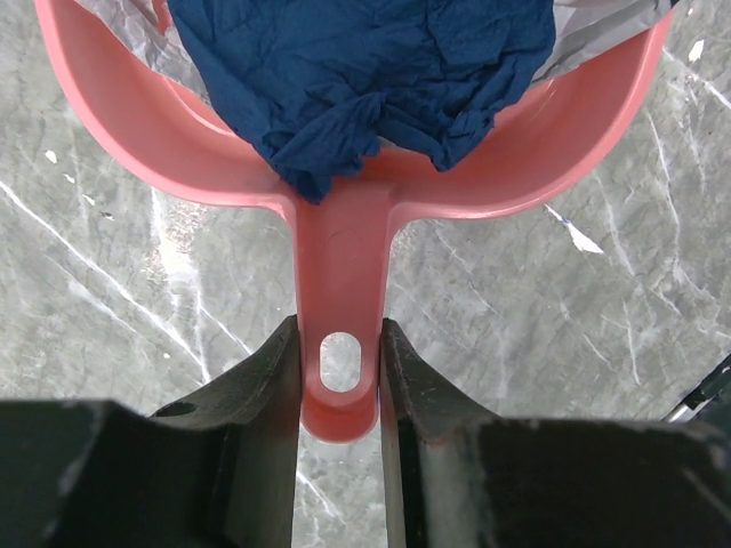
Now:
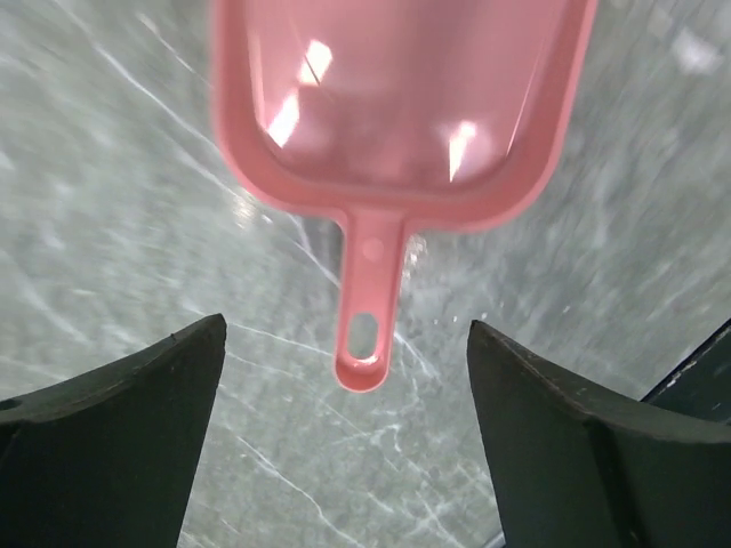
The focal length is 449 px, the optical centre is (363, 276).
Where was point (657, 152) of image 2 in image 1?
[553, 318]
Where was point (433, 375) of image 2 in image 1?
[336, 514]
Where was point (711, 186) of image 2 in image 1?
[598, 350]
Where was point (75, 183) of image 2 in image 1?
out of view
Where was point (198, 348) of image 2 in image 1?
on the gripper
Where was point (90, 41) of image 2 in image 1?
out of view
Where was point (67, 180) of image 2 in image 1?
out of view
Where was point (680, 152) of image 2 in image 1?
[572, 319]
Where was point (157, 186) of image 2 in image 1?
[42, 315]
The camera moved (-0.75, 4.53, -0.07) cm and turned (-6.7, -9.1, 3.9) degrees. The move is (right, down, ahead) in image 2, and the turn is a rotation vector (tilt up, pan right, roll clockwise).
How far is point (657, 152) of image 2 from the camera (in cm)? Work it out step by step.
In image 1: (553, 318)
Lens distortion: small
Without the rotation = (553, 318) rotated by (6.7, 9.1, -3.9) degrees = (644, 250)
Disparity in y = 250 - 152 = 98 px
Pixels from centre = 250 - 276 = -26 px
Depth = (focal length × move down - pixels from centre × move ahead) / disparity = (449 × 4.53 - (-26) × (-0.07)) / 98 = (2033.97 - 1.82) / 98 = 2032.15 / 98 = 20.7 cm
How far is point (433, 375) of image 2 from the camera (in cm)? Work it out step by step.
In image 1: (336, 514)
Lens distortion: small
Without the rotation = (336, 514) rotated by (6.7, 9.1, -3.9) degrees = (421, 450)
Disparity in y = 450 - 375 = 75 px
Pixels from centre = 450 - 276 = 174 px
Depth = (focal length × move down - pixels from centre × move ahead) / disparity = (449 × 4.53 - 174 × (-0.07)) / 75 = (2033.97 - (-12.18)) / 75 = 2046.15 / 75 = 27.3 cm
